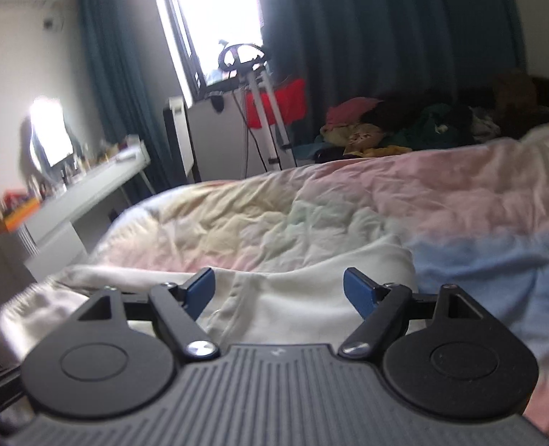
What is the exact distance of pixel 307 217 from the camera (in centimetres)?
47.0

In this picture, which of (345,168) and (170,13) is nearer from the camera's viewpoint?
(345,168)

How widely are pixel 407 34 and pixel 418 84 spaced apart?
0.909ft

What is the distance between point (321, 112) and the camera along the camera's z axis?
52.19 inches

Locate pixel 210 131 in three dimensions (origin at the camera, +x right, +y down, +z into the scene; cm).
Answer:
(-42.0, -59.8, 162.3)

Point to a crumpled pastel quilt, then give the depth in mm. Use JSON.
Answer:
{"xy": [347, 209], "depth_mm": 448}

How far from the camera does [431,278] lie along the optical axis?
0.273 metres

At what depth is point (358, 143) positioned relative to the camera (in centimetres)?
109.4

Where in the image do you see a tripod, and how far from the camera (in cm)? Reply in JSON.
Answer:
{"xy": [262, 119], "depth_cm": 101.4}

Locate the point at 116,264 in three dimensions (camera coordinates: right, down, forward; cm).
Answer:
(-31.6, 8.5, 45.8)

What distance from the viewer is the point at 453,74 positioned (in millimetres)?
1002

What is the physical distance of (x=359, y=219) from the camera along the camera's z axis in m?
0.422

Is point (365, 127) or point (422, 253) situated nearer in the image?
point (422, 253)

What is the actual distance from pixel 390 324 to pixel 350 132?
1.274 metres

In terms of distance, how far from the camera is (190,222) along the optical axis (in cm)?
55.5

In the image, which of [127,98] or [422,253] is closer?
[422,253]

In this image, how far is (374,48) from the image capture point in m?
1.077

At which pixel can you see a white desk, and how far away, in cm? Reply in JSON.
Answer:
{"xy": [86, 198], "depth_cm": 116.0}

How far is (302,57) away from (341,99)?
305 millimetres

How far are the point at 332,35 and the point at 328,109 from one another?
0.420 meters
